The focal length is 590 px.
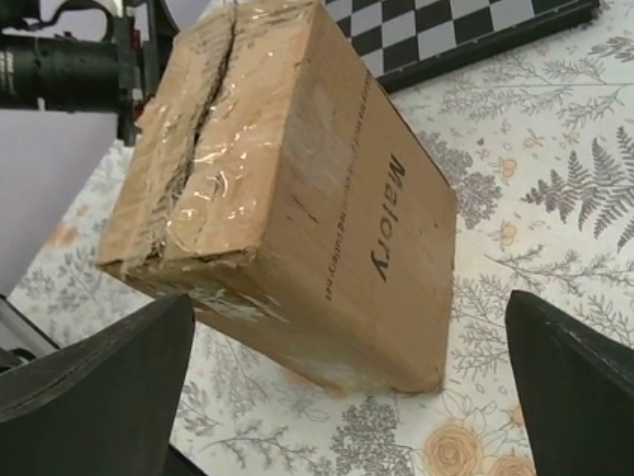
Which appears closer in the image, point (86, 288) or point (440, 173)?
point (440, 173)

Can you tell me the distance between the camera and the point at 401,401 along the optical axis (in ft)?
1.370

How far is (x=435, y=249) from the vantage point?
0.417 m

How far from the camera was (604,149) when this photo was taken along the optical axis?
41.9 centimetres

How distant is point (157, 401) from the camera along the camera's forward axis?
0.125m

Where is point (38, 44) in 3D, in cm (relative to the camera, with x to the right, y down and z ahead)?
(-20.4, -14.2, 44.2)

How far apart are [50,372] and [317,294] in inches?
7.85

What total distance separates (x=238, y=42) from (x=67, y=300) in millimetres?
478

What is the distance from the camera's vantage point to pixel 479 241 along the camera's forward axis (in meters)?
0.442

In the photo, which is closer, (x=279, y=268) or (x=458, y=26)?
(x=279, y=268)

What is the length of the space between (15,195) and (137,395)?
0.761 m

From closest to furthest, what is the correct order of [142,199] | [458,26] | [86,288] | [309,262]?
1. [309,262]
2. [142,199]
3. [458,26]
4. [86,288]

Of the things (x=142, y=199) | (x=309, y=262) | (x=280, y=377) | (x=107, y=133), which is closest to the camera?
(x=309, y=262)

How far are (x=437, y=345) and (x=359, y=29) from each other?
0.358m

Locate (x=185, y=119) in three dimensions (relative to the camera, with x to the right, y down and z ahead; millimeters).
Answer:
(-69, -63, 319)

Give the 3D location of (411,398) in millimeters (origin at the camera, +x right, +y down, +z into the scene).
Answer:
(67, 113, 414)

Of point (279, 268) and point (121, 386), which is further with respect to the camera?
point (279, 268)

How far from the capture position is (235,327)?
34.6 cm

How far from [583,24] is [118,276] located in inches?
16.56

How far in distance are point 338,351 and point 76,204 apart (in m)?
0.563

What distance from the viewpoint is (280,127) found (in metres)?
0.279

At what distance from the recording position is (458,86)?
0.526m

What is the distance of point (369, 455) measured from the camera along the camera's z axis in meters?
0.412
